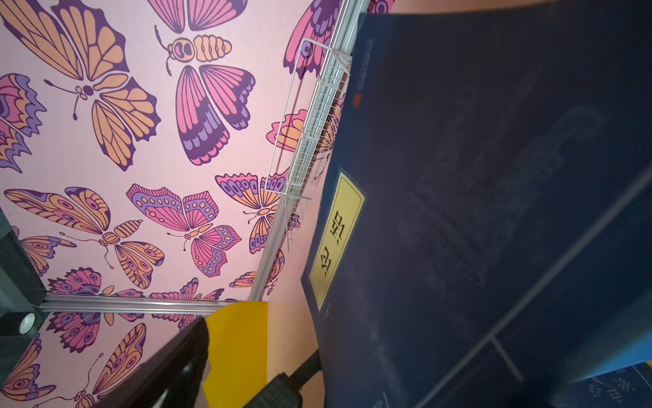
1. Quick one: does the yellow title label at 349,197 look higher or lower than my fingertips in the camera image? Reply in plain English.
In the camera image, the yellow title label at 349,197 appears higher than the fingertips.
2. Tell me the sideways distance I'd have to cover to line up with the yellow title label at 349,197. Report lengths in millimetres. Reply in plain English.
The side offset from the fingertips to the yellow title label at 349,197 works out to 16 mm to the right.
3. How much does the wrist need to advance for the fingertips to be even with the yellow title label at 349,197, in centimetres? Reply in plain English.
Measured along the approach axis, the fingertips are short of the yellow title label at 349,197 by 5.8 cm.
